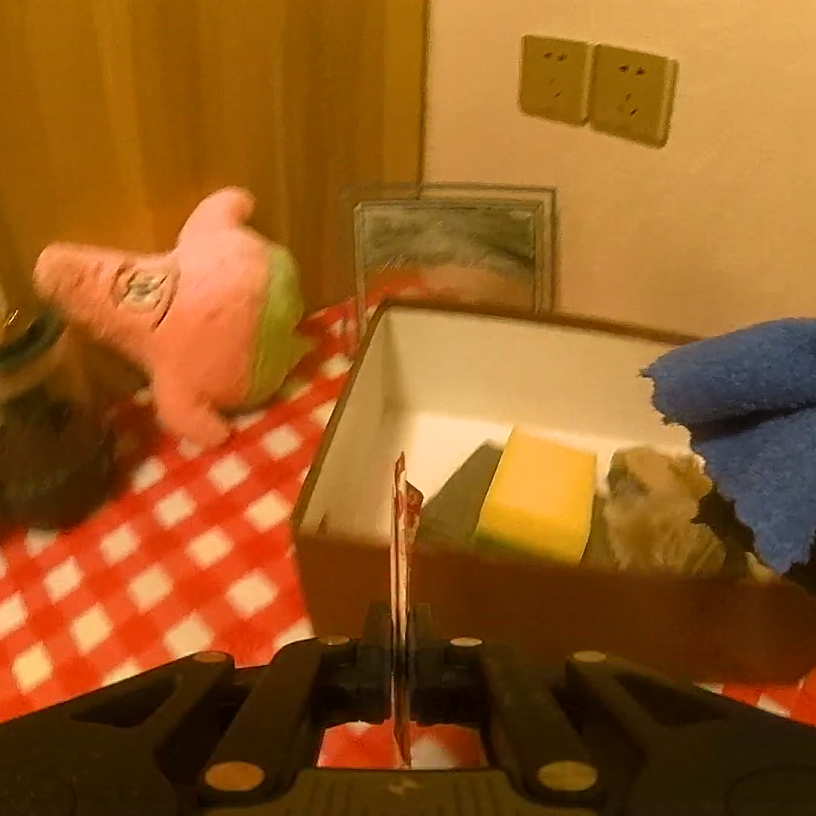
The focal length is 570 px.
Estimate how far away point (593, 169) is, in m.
0.48
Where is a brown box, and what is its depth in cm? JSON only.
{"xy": [442, 382], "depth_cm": 47.7}
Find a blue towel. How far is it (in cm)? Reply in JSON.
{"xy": [768, 402], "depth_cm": 15.6}
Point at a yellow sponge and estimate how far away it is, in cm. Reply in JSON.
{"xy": [539, 498], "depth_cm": 35.7}
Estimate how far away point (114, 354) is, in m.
0.47
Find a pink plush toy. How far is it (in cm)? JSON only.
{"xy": [209, 313], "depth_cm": 41.7}
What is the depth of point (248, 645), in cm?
34.2
